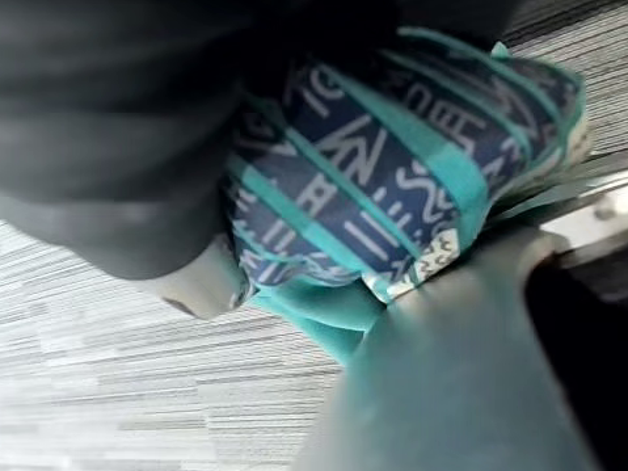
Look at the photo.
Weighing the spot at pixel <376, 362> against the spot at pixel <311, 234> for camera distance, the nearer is the spot at pixel <311, 234>.
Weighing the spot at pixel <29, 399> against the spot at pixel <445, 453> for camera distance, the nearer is the spot at pixel <445, 453>.
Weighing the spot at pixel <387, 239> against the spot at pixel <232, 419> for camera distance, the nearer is the spot at pixel <387, 239>.
